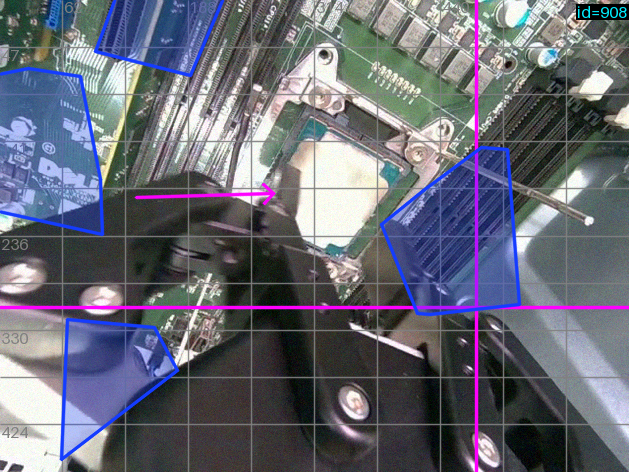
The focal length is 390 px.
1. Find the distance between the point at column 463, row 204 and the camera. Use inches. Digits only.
6.9
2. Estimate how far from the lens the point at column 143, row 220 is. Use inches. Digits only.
3.2
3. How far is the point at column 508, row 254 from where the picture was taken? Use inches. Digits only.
7.4
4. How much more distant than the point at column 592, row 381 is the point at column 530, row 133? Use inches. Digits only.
1.0
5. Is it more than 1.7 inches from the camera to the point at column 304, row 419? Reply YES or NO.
YES
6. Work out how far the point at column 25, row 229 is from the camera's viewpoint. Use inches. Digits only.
2.6
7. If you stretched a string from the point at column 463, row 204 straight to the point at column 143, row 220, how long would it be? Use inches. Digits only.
5.5
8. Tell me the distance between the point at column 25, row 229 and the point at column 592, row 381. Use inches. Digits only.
6.6
